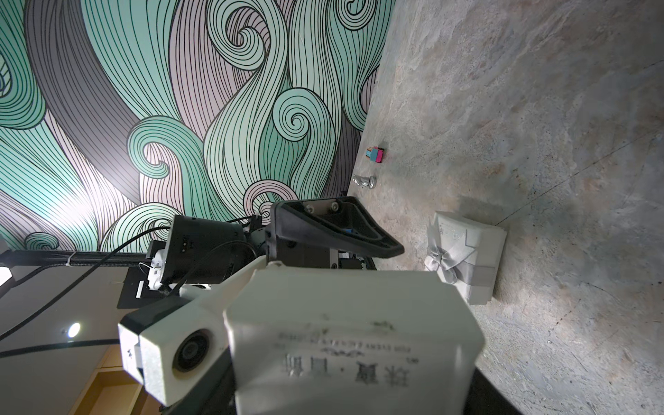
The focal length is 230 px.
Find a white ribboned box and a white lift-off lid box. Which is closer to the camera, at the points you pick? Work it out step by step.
White ribboned box: at (467, 242), depth ≈ 23.4 cm
White lift-off lid box: at (358, 342), depth ≈ 6.1 cm
Depths: 6.1 < 23.4
Closer: white lift-off lid box
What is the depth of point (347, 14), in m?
0.577
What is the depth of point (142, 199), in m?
0.683
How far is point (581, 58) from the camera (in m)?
0.191
